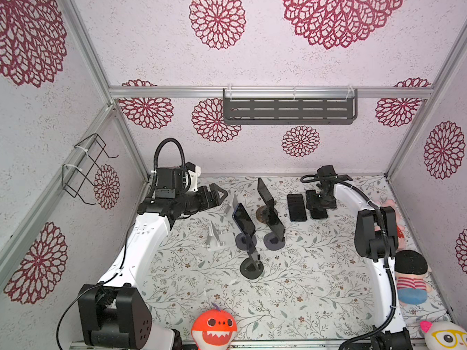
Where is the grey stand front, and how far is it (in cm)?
(250, 268), 91.4 cm
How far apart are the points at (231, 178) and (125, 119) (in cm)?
50.3
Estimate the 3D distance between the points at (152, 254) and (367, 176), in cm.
106.7
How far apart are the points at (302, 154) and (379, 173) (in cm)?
41.0
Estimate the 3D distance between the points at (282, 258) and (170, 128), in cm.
70.4
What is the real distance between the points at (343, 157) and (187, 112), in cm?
73.3
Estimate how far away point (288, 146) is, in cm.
117.6
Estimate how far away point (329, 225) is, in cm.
106.4
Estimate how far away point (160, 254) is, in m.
0.973
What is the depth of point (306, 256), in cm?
97.4
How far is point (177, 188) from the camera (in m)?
0.656
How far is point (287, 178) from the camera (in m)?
1.234
